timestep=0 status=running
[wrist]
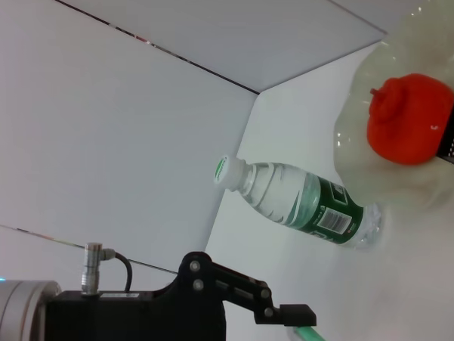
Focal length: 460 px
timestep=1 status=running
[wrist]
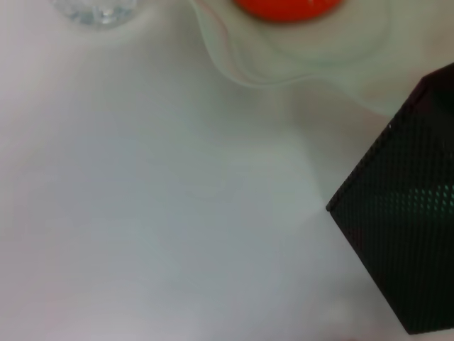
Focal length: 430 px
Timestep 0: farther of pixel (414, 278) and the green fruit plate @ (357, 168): the green fruit plate @ (357, 168)
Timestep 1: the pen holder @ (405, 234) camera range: 6.5 inches
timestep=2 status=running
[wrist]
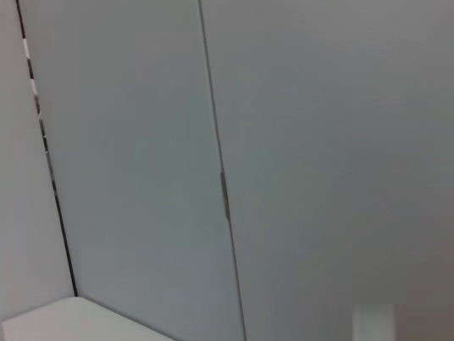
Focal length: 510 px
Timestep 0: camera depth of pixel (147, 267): 35.2 inches
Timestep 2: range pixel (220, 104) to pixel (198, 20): 3.1 inches
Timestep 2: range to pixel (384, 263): 14.6 inches
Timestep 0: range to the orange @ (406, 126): 16.8 inches
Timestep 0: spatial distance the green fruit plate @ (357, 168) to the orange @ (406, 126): 2.7 inches
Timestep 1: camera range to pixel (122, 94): 9.6 inches
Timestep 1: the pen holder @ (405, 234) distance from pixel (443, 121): 2.2 inches
